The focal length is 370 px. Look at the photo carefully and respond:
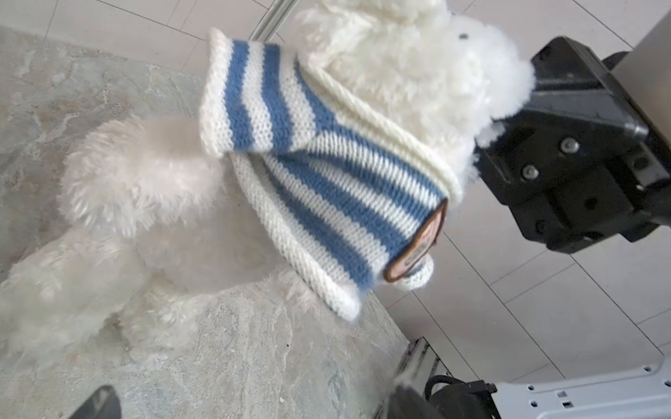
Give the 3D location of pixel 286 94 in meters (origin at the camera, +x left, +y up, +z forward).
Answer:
(0.020, 0.042, 0.142)

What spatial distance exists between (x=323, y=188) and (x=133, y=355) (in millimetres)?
299

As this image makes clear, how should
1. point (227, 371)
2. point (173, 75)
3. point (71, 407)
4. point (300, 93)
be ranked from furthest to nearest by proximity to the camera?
point (173, 75)
point (227, 371)
point (71, 407)
point (300, 93)

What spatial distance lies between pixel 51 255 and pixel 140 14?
0.60 m

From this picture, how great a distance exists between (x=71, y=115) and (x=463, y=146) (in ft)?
1.66

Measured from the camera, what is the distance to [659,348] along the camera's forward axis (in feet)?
2.40

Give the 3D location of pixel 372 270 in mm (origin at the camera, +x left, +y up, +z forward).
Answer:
(-13, -23, 156)

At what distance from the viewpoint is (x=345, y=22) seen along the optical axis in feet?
0.47

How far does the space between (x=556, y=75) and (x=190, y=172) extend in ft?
0.63

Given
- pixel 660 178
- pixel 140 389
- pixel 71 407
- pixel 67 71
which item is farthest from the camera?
pixel 67 71

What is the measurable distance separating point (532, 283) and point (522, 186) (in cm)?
60.9

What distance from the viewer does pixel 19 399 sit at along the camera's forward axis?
0.793ft

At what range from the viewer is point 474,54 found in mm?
157

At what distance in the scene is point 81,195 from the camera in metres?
0.14

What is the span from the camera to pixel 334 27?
0.14 metres

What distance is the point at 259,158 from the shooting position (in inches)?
5.95

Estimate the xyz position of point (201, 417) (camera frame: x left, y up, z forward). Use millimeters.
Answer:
(135, -194, 356)

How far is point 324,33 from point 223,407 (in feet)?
1.21

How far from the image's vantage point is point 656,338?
2.400 feet

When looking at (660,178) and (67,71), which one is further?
(67,71)

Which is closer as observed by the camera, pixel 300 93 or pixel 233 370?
pixel 300 93

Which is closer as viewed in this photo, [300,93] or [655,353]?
[300,93]

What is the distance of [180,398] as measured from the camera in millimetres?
347
